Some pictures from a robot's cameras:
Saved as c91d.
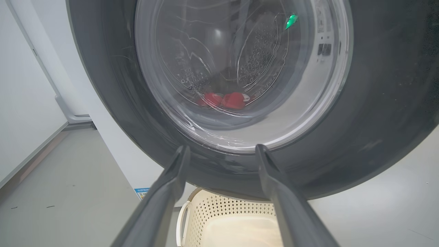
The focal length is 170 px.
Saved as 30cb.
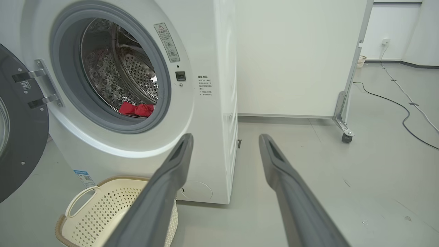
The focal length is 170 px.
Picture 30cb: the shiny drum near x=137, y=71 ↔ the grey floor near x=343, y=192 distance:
36.7 inches
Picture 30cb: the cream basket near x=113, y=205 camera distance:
21.1 inches
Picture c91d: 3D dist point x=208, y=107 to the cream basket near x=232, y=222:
12.9 inches
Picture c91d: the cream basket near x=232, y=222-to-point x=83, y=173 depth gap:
8.0 inches
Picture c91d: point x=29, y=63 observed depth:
28.6 inches
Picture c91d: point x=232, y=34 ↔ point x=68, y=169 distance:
32.8 inches
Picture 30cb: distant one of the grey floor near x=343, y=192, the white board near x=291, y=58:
The white board
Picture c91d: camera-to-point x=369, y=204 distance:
19.1 inches
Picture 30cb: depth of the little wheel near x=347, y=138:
32.1 inches
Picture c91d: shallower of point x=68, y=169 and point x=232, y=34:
Point x=232, y=34
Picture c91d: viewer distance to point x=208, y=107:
14.4 inches
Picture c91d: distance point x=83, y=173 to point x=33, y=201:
6.7 inches
